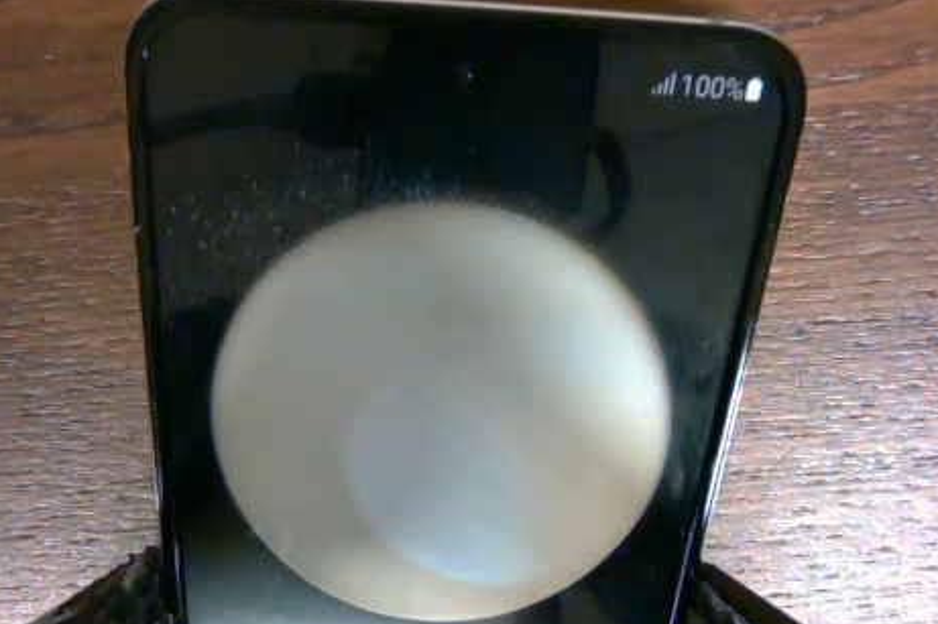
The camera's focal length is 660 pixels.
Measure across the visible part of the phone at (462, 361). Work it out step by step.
Physical size ≈ 7.4 cm
Edge pixels: (149, 361), (743, 361)
Size in the image = 743 - 149 = 594 px
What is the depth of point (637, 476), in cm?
8.1
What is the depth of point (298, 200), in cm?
7.5
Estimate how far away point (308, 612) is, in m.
0.088
